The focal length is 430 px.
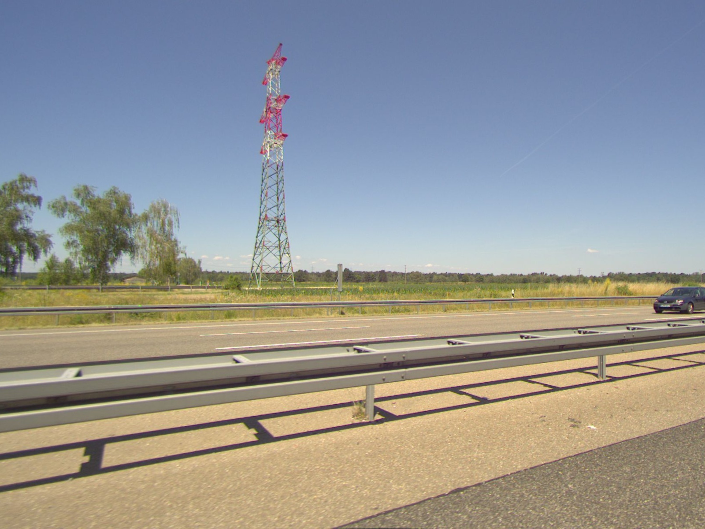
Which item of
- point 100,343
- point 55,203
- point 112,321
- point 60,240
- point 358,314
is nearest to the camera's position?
point 100,343

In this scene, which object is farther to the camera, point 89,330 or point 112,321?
point 112,321

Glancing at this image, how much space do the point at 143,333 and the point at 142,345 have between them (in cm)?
340

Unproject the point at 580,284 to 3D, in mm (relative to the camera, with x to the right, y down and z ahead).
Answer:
(20906, 1734, 38277)

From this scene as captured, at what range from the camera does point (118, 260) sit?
152 feet

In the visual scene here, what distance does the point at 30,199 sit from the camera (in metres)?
38.1

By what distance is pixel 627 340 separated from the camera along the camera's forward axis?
610cm

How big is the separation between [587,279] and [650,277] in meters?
13.7

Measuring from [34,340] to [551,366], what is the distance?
1290 centimetres

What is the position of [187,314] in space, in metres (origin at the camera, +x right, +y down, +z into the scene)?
(-8.28, 2.43, 22.52)

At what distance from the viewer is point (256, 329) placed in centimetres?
1416

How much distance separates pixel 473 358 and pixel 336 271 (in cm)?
2056

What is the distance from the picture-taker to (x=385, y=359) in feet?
13.6

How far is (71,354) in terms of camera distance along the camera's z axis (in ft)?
31.3

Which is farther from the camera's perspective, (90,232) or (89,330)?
(90,232)

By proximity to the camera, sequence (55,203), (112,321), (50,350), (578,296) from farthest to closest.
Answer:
(55,203)
(578,296)
(112,321)
(50,350)

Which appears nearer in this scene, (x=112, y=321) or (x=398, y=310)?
(x=112, y=321)

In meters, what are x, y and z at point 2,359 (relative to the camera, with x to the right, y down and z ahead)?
(-6.82, 1.79, 9.00)

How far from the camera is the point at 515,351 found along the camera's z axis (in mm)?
5100

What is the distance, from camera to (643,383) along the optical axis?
5801 millimetres

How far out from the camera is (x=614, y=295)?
35.1 m

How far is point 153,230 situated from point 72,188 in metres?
11.5

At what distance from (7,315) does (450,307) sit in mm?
22787
